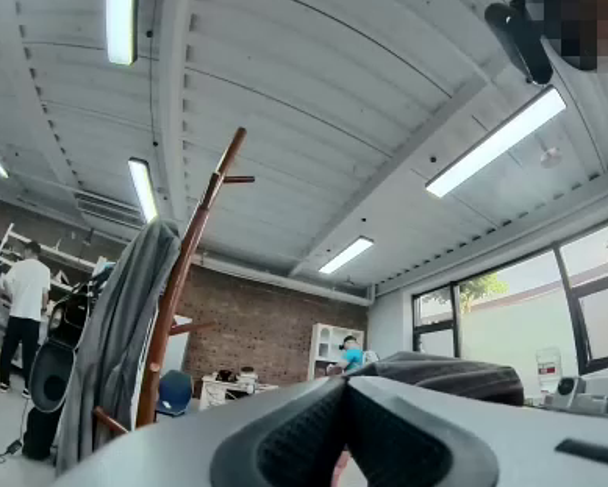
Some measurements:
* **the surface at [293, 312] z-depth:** 440 cm
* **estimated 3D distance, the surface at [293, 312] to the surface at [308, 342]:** 64 cm
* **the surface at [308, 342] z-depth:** 424 cm
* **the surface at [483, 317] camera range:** 277 cm
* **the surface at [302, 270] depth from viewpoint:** 443 cm
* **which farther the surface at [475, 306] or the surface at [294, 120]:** the surface at [475, 306]
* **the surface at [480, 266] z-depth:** 284 cm
